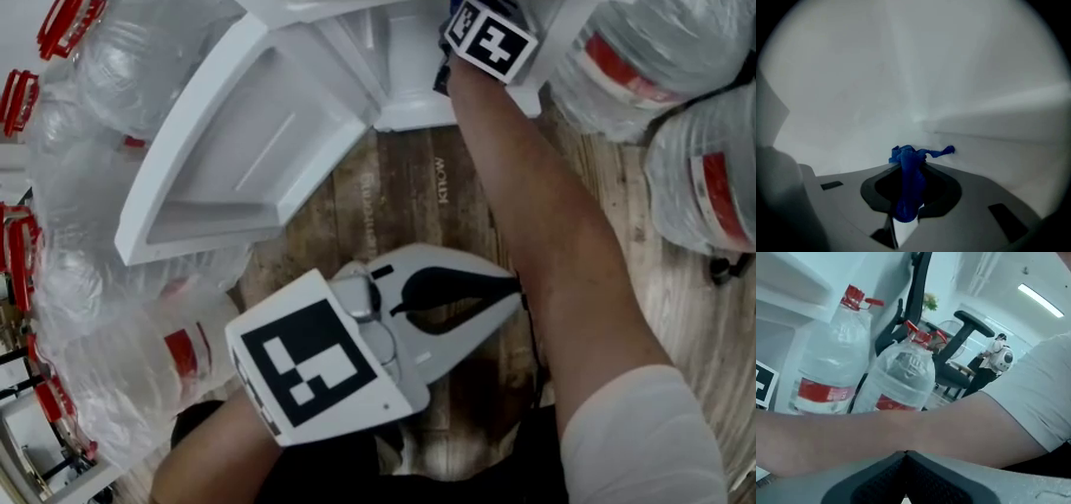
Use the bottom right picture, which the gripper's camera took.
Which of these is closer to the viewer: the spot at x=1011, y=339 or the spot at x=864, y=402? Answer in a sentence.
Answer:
The nearer to the camera, of the spot at x=1011, y=339 and the spot at x=864, y=402, is the spot at x=864, y=402.
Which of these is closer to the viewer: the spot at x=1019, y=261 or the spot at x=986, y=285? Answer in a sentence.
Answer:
The nearer to the camera, of the spot at x=1019, y=261 and the spot at x=986, y=285, is the spot at x=1019, y=261.
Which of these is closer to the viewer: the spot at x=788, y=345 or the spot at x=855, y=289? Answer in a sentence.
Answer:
The nearer to the camera, of the spot at x=788, y=345 and the spot at x=855, y=289, is the spot at x=788, y=345.
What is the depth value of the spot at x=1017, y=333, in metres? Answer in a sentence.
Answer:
The spot at x=1017, y=333 sits 2.70 m from the camera.
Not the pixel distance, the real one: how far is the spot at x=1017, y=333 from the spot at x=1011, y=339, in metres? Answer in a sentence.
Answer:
Measured in 3D, the distance from the spot at x=1017, y=333 to the spot at x=1011, y=339 is 0.28 m.
